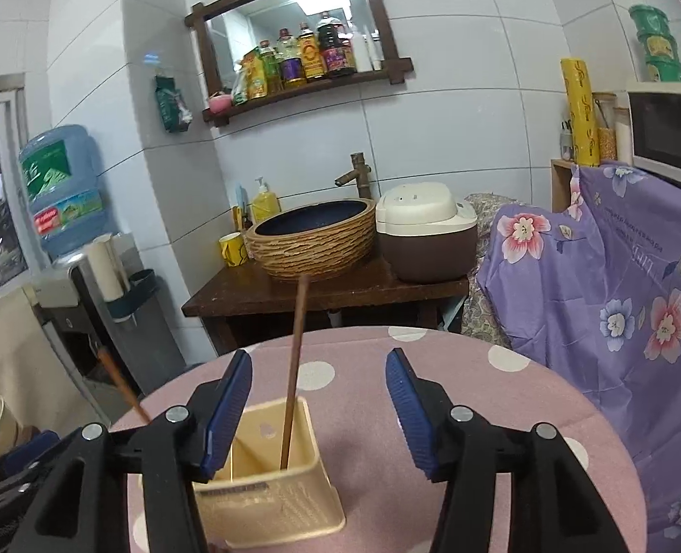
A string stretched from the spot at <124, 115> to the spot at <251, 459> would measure 0.94 meters.
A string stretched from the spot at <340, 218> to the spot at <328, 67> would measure 0.50 meters.
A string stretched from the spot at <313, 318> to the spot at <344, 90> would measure 0.81 meters.
